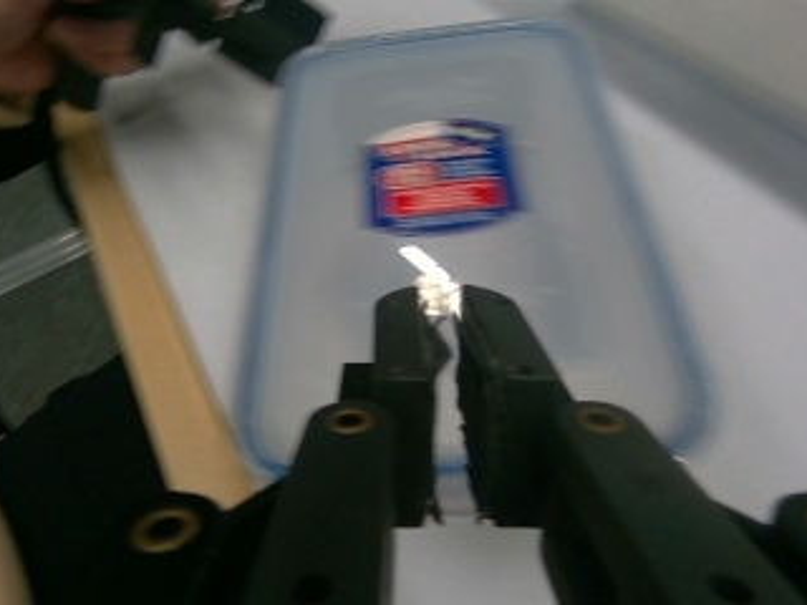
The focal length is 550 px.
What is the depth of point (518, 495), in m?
0.081
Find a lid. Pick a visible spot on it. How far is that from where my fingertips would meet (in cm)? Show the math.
Where the fingertips would meet: pixel (438, 344), depth: about 11.2 cm
Lid: pixel (455, 162), depth: about 28.9 cm
Ahead = object depth - fingertip depth = 28.9 - 11.2 = 17.7 cm
Right of the fingertips: about 2.3 cm
Down from the fingertips: about -8.3 cm
Total distance = sqrt(ahead^2 + right^2 + down^2) = sqrt(17.7^2 + 2.3^2 + (-8.3)^2) = 19.7 cm
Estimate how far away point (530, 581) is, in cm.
17.9
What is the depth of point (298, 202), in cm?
28.8
